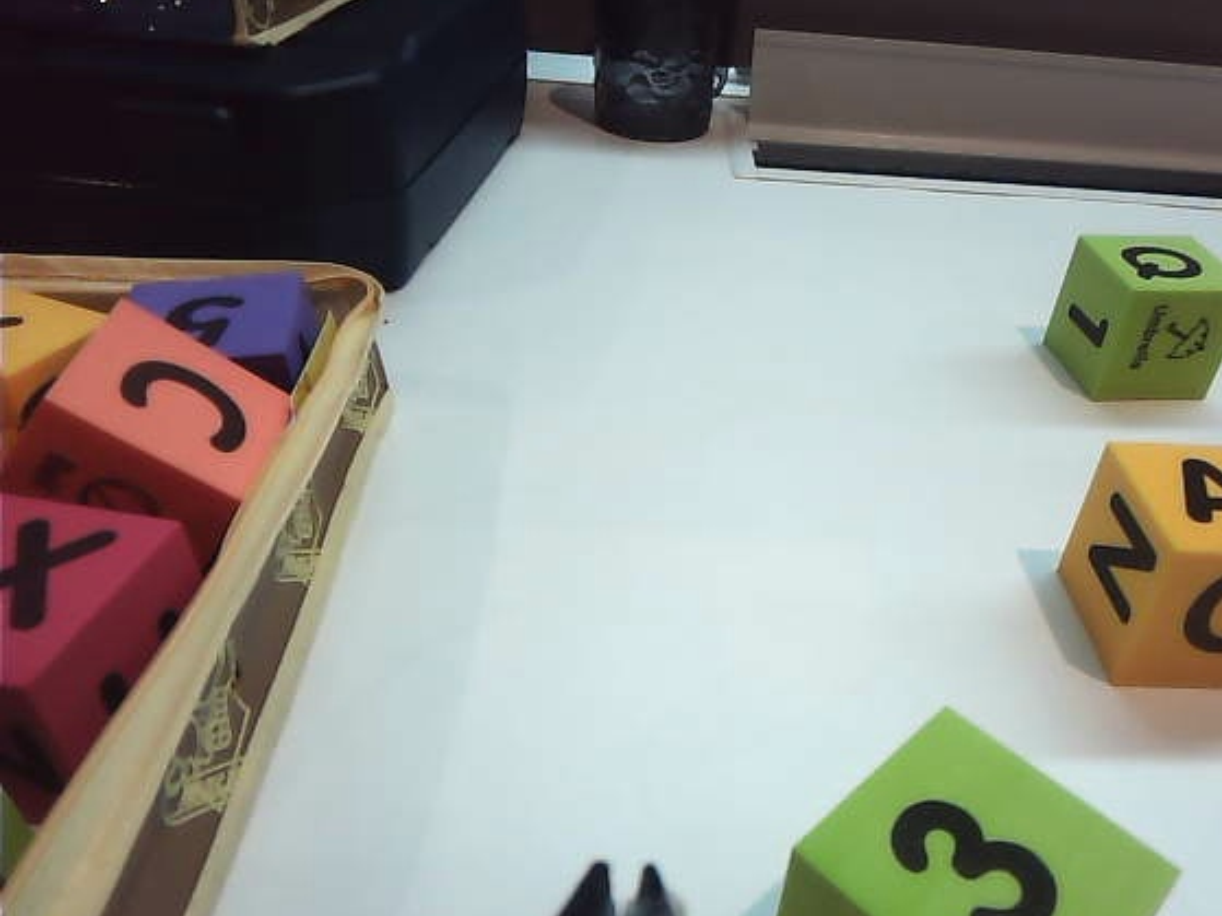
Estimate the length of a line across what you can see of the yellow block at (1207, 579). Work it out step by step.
Physical size ~ 6.8 cm
Edge pixels: (1204, 685), (1212, 446)
Size in the image = sqrt((1212 - 1204)**2 + (685 - 446)**2) = 239 px
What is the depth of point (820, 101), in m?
0.66
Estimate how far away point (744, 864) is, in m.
0.23
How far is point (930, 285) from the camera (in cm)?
48.5
